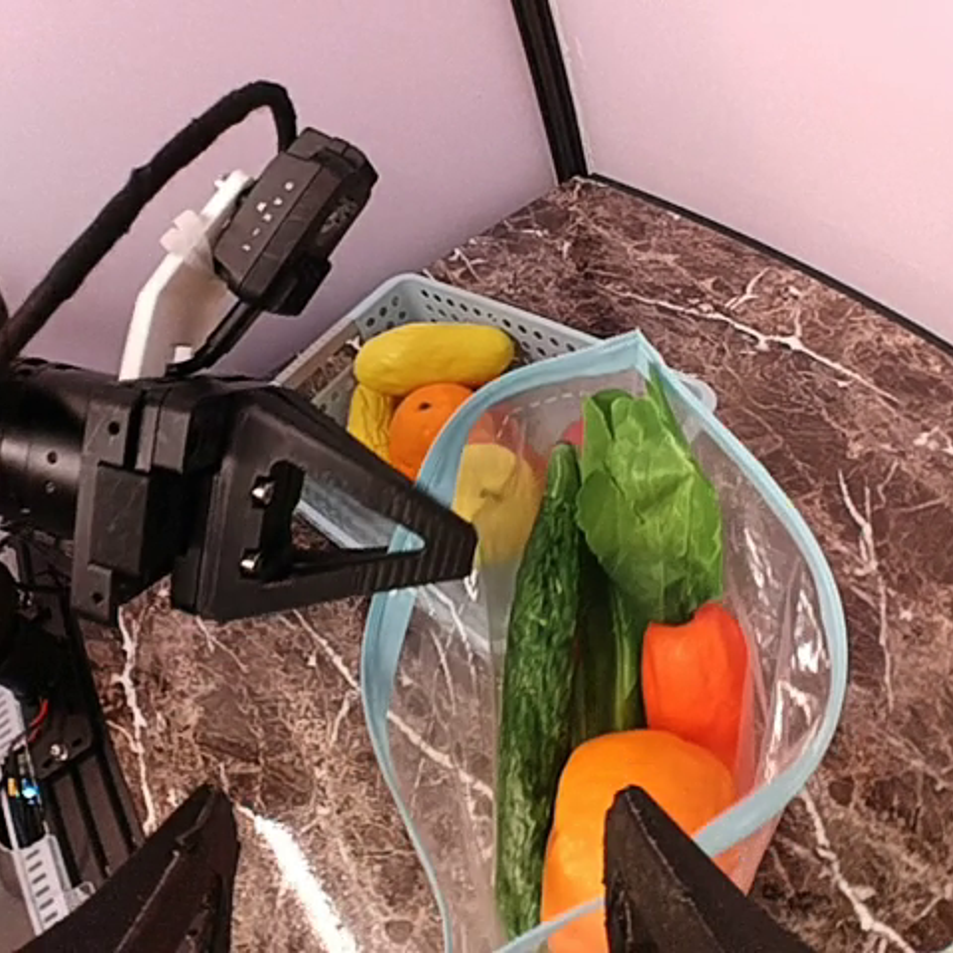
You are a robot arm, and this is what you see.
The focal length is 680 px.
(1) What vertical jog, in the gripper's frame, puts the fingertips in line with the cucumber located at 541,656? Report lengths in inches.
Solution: 2.4 inches down.
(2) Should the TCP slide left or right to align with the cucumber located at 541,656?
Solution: Right.
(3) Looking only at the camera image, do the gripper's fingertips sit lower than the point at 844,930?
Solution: No.
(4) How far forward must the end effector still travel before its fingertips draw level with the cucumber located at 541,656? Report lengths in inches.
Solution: Roughly 4.4 inches.
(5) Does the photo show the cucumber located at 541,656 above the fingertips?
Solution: Yes.
